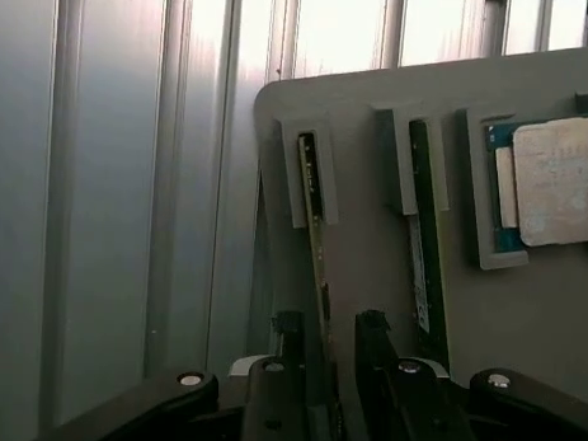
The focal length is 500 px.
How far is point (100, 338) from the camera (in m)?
0.19
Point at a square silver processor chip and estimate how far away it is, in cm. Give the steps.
Pixel: (572, 162)
Opposite edges: (569, 118), (578, 241)
Apparent span = sqrt((578 - 569)^2 + (241 - 118)^2) = 123 px
True span: about 4.3 cm
Distance from the camera = focal length * true span / apparent span = 500 * 4.3 / 123 = 17.5 cm
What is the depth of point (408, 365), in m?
0.11
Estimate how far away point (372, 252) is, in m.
0.19
